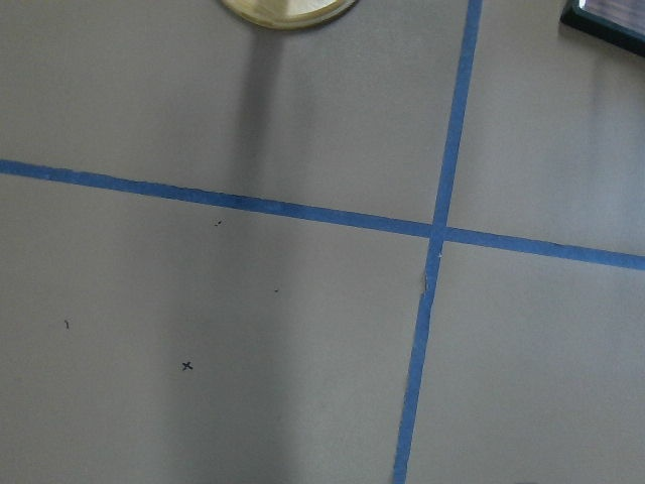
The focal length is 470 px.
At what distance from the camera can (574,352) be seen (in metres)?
0.340

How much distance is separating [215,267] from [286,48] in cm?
16.7

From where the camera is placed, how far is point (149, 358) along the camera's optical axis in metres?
0.341

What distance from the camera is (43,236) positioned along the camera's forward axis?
341 millimetres

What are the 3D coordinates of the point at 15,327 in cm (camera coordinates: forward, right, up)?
(34.1, -22.6, -6.4)

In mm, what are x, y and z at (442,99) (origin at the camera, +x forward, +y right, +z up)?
(338, 86, 102)

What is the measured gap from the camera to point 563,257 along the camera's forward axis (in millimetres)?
339

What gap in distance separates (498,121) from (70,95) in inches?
12.30

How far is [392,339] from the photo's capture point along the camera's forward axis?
1.116 feet

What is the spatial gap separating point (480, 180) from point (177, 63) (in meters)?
0.236

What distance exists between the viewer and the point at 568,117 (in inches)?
13.30

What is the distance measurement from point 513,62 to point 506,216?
11.2 cm

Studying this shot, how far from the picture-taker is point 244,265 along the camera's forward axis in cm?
34.0

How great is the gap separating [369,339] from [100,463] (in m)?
0.218

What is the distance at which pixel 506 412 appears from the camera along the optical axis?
1.117 feet

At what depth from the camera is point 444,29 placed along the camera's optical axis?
13.28 inches

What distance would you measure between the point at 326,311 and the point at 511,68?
222 millimetres

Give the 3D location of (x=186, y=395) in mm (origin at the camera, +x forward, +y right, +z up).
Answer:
(341, -100, -114)
